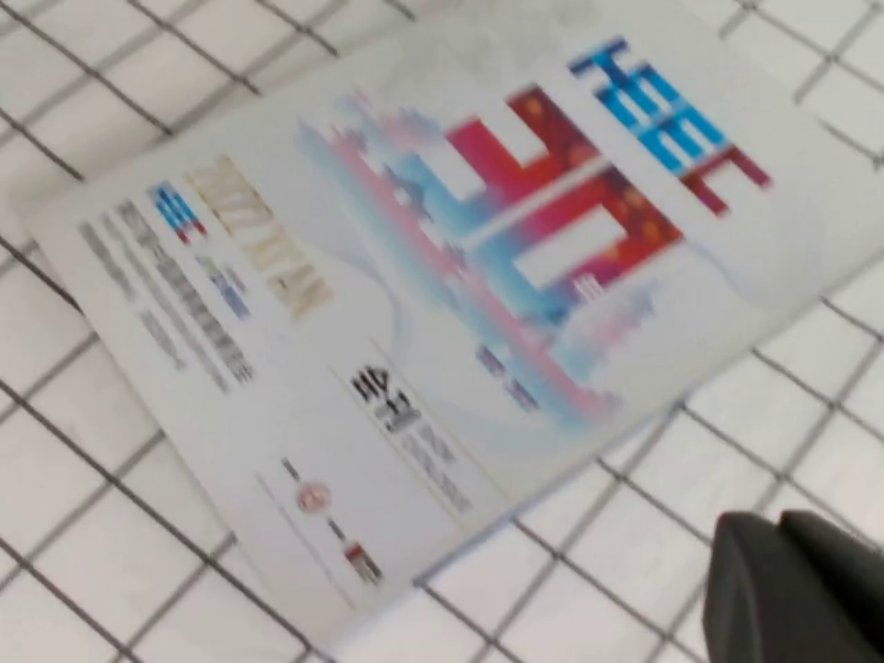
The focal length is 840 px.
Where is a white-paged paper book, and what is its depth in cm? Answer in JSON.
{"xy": [391, 293], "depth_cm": 33.3}
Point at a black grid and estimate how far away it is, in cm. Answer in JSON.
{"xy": [163, 24], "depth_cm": 37.3}
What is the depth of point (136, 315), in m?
0.318
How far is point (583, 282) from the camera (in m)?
0.345
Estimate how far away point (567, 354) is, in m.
0.331
